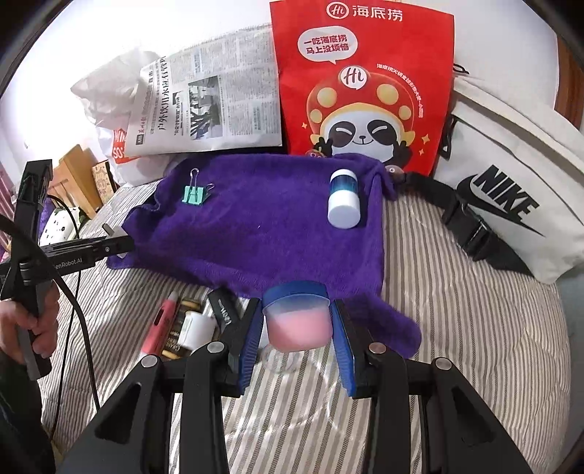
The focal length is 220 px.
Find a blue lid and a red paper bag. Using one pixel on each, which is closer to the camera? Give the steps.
Blue lid: at (303, 287), depth ≈ 11.5 cm
Red paper bag: at (365, 73), depth ≈ 20.5 cm
Comparison: 11.5 < 20.5
Closer: blue lid
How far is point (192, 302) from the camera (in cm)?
20.2
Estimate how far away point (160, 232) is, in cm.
28.1
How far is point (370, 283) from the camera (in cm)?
16.7
